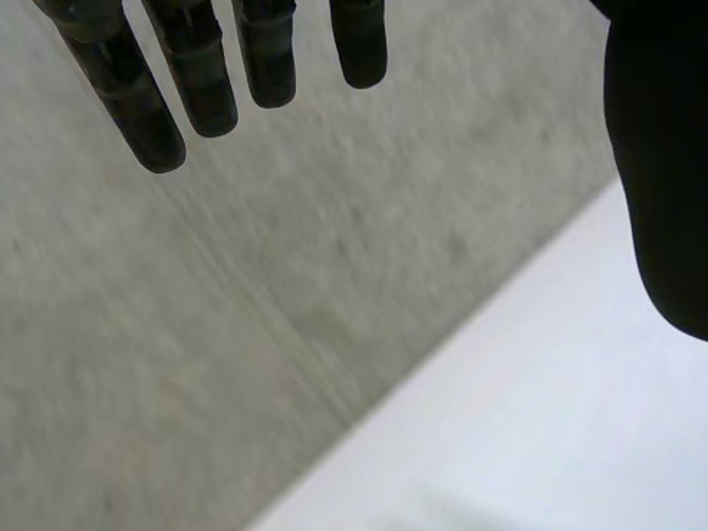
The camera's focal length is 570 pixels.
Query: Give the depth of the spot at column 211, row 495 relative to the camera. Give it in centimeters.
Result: It's roughly 50.5 cm from the lens.
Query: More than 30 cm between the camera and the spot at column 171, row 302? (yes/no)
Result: yes
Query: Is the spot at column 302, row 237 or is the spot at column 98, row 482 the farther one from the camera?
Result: The spot at column 302, row 237, by depth.
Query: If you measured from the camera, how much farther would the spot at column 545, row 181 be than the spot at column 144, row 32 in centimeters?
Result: The gap is 15.8 cm.
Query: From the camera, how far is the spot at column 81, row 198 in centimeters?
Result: Looks like 49.8 cm.
